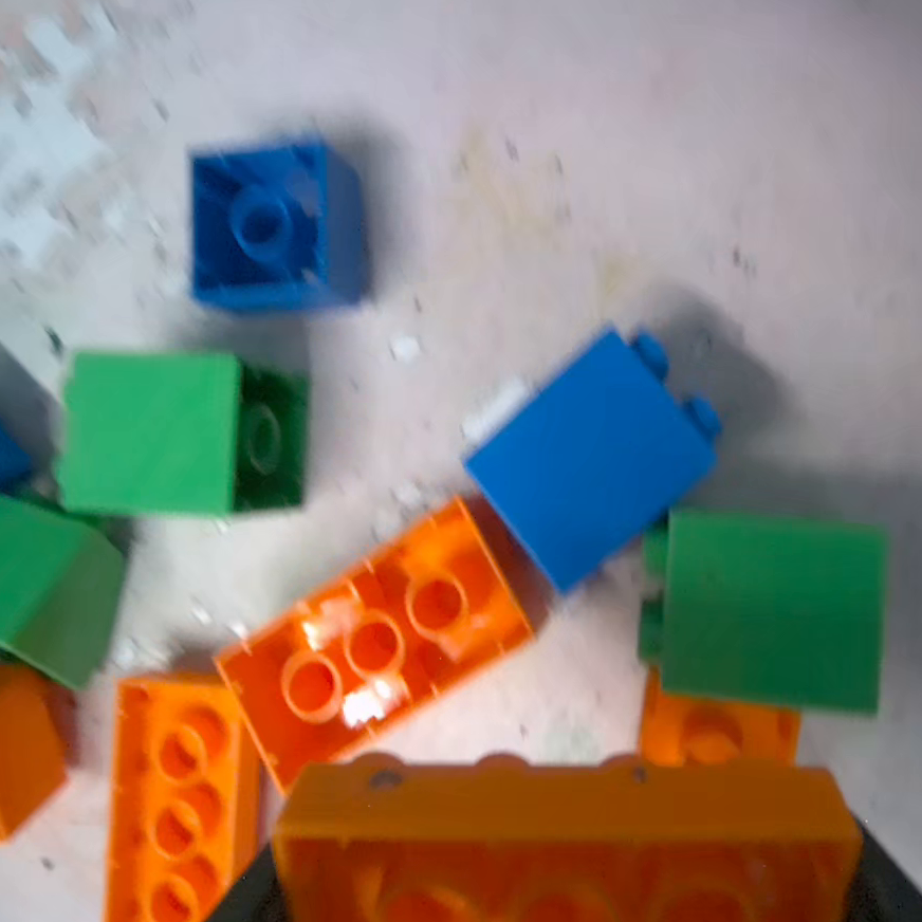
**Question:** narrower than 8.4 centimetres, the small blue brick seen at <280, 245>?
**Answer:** yes

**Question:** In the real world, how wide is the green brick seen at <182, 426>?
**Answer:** 3.1 centimetres

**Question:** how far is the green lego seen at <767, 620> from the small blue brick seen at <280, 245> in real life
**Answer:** 12.4 centimetres

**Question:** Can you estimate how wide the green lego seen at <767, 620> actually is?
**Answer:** 4.0 centimetres

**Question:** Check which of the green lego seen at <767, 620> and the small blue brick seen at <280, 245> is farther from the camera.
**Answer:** the small blue brick

